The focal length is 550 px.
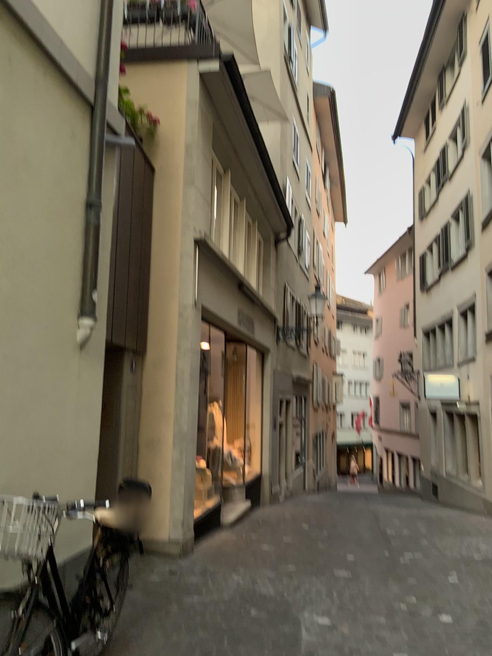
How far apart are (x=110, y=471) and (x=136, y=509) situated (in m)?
0.47

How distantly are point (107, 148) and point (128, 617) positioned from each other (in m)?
3.54

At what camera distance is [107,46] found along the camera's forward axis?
4.09m

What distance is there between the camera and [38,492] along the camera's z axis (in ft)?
10.7

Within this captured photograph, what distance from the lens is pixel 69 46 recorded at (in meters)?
3.72

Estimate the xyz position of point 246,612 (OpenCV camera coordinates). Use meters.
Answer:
(-0.01, 2.31, 4.42)

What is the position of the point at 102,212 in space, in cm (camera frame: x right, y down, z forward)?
(-107, -84, 407)

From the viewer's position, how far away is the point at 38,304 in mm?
3305

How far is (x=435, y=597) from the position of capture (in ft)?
15.9

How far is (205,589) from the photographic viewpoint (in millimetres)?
4805

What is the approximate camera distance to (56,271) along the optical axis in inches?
139

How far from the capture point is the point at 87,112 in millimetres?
3990

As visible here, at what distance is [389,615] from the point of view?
14.8 feet

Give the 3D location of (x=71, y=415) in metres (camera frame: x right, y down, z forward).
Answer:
(-1.19, 0.60, 3.72)

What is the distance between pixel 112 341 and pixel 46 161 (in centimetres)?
144

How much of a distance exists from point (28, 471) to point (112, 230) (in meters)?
1.89
